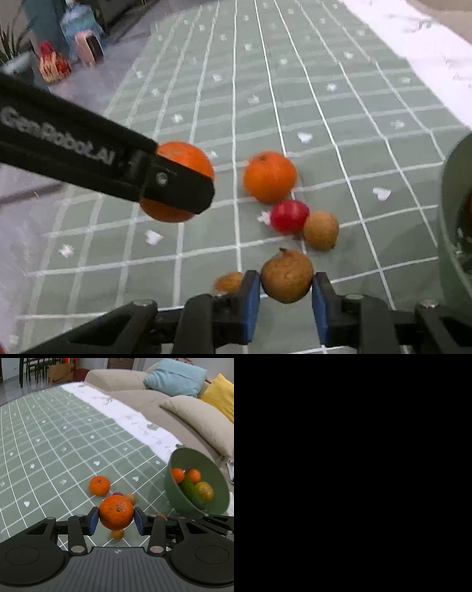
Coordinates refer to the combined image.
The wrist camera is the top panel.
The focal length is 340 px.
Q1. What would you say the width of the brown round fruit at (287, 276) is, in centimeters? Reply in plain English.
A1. The estimated width of the brown round fruit at (287, 276) is 2.2 centimeters.

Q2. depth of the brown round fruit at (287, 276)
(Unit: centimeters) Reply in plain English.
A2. From where the picture was taken, the brown round fruit at (287, 276) is about 12.9 centimeters away.

